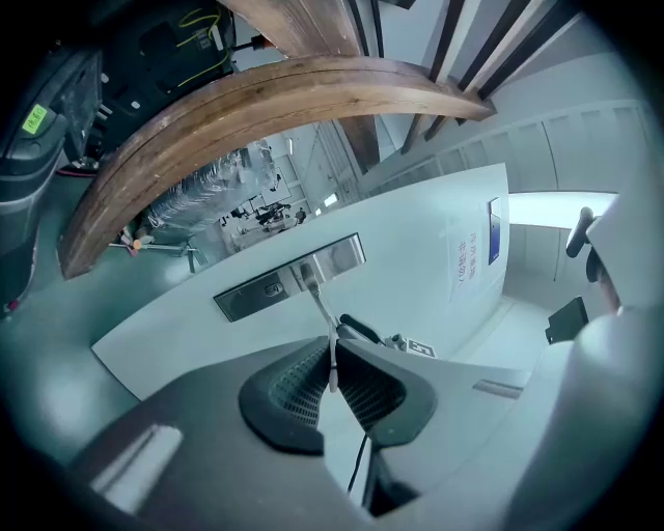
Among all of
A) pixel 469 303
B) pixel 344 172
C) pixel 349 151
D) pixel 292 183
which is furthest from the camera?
pixel 292 183

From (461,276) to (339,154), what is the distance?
3.08m

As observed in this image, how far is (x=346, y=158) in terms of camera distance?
2543mm

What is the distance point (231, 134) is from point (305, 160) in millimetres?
3918

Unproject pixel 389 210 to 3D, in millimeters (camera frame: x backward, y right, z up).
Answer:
(-334, 132, 122)

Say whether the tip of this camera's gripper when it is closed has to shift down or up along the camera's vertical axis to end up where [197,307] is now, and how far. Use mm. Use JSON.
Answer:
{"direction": "down", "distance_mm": 43}

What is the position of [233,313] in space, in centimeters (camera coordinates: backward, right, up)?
(-29.6, -20.9, -10.8)

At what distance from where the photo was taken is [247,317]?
0.31m

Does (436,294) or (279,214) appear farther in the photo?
(279,214)

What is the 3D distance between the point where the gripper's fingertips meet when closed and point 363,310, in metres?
0.29

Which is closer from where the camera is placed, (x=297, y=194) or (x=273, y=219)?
(x=273, y=219)

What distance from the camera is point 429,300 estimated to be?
0.45m

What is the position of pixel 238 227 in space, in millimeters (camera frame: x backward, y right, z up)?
(-2984, -1972, 757)

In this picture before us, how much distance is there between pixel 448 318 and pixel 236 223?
3.56 m

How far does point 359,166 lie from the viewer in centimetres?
235.1

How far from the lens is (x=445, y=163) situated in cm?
110.8

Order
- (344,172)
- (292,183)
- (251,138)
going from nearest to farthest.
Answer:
(251,138) → (344,172) → (292,183)

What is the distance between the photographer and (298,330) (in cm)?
35.1

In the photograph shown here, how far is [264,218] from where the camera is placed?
3.29 metres

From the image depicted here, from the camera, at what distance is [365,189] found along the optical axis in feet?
8.36

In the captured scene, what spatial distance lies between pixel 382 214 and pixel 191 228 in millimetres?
1339

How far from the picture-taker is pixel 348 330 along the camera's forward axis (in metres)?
0.28

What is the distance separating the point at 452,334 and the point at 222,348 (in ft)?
2.88

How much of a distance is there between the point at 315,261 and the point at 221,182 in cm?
83.4

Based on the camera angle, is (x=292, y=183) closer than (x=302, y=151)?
No

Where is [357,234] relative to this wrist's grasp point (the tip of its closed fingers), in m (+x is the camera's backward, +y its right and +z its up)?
(-0.215, 0.047, 0.114)

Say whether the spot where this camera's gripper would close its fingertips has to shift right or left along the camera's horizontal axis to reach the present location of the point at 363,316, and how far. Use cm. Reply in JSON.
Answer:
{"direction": "right", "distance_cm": 7.6}
